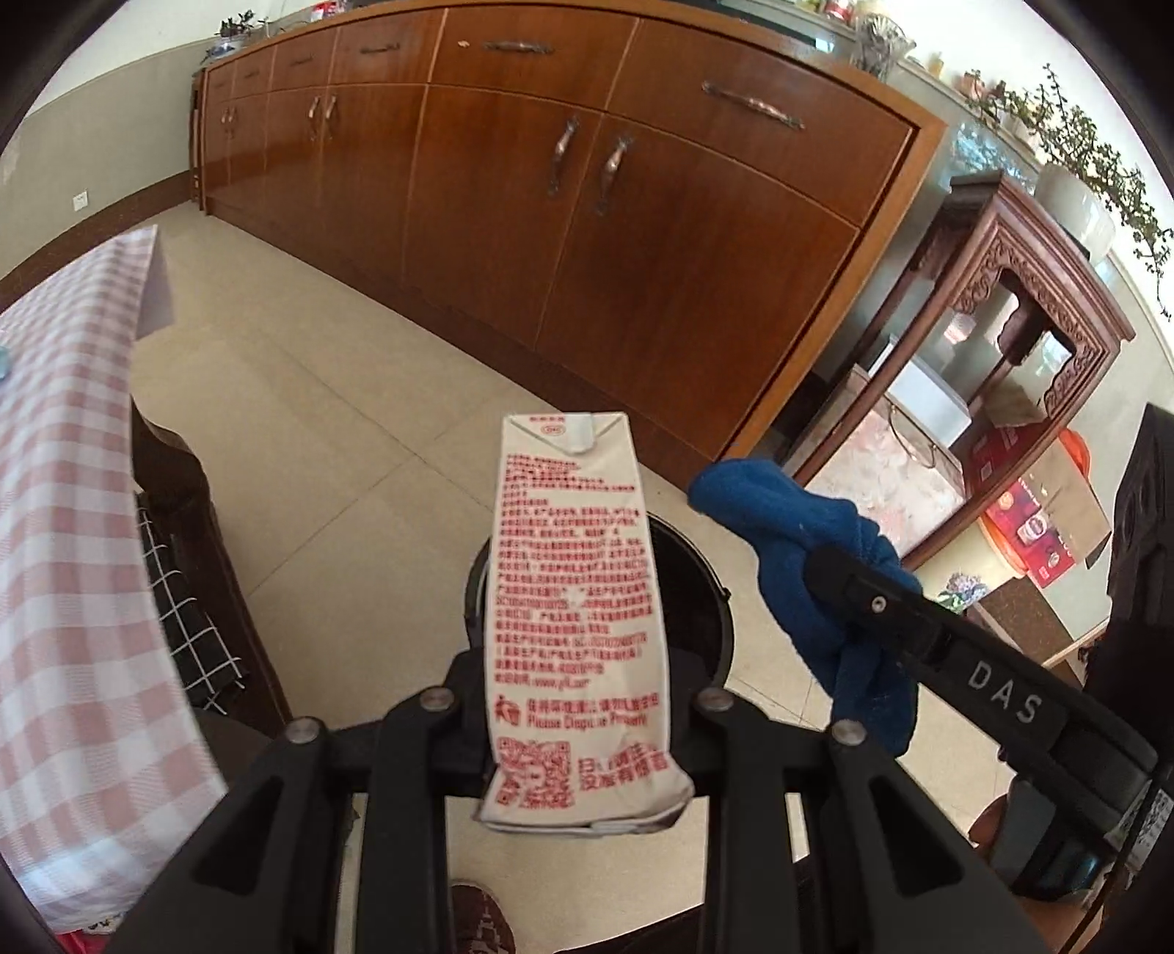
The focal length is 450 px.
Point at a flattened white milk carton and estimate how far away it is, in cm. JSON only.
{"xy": [577, 610], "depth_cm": 7.9}
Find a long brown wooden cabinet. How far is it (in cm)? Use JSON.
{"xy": [624, 221], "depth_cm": 56.0}
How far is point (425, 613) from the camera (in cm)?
57.0
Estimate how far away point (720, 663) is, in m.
0.370
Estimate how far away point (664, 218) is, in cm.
52.9
